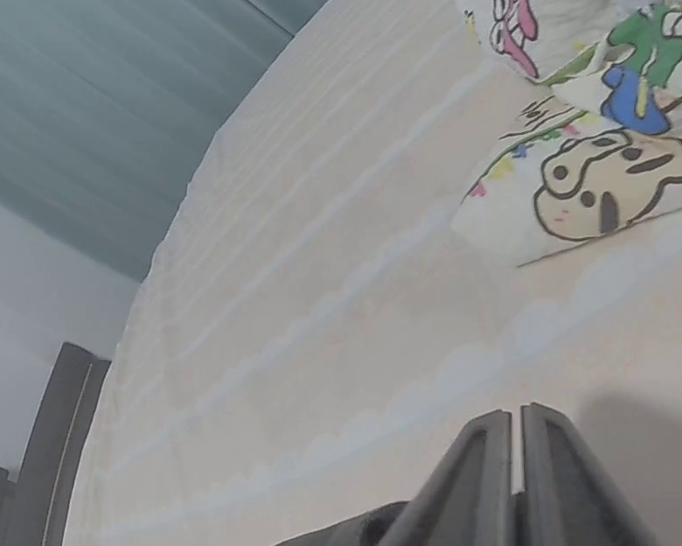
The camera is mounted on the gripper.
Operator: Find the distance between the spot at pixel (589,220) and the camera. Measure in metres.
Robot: The spot at pixel (589,220) sits about 0.108 metres away.
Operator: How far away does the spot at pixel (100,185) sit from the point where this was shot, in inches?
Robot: Looks like 79.8 inches.
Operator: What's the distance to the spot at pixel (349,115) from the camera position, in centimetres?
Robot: That's 36.5 centimetres.
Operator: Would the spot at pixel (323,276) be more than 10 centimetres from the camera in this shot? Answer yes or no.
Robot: yes
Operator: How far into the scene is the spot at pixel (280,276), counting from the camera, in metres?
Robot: That's 0.324 metres.
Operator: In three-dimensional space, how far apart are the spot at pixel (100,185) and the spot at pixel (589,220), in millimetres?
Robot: Just about 2266 millimetres.
